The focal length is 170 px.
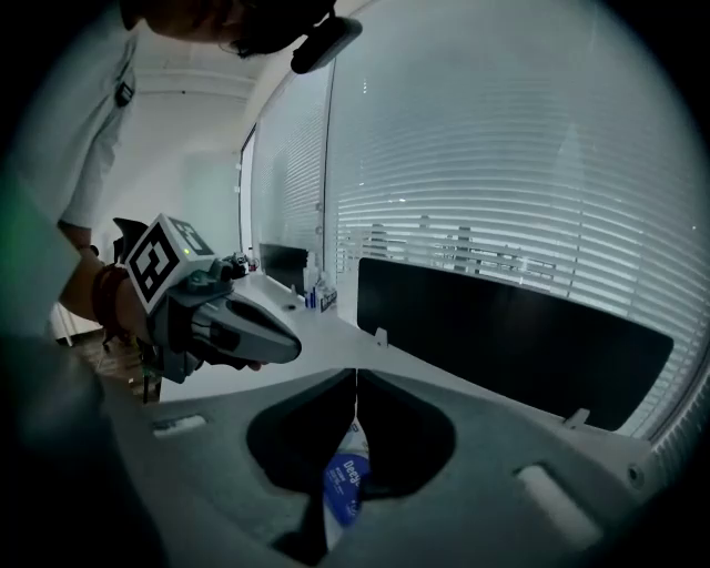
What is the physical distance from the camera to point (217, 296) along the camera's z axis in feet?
0.496

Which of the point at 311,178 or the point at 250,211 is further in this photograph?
the point at 250,211

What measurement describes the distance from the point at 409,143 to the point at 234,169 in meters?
2.340

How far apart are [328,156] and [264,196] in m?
0.767

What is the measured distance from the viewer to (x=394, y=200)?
0.398 meters

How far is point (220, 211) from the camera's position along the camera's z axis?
1.667 m

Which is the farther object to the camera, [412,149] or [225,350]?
[412,149]

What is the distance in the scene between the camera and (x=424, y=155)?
0.314 metres

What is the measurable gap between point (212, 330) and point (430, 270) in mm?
374

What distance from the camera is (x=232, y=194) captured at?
1.681 metres

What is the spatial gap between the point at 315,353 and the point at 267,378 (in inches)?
5.72

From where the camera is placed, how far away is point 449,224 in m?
0.320

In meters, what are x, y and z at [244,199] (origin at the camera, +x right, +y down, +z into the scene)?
(-1.249, -0.952, 1.563)

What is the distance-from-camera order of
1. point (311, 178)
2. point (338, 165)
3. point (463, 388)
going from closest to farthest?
point (463, 388)
point (338, 165)
point (311, 178)

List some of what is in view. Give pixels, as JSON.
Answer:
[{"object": "pack", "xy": [347, 483]}]

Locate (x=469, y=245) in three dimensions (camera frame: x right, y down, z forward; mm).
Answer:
(234, -78, 300)

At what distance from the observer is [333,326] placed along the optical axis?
58.5cm

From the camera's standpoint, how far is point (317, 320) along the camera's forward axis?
62.8 centimetres
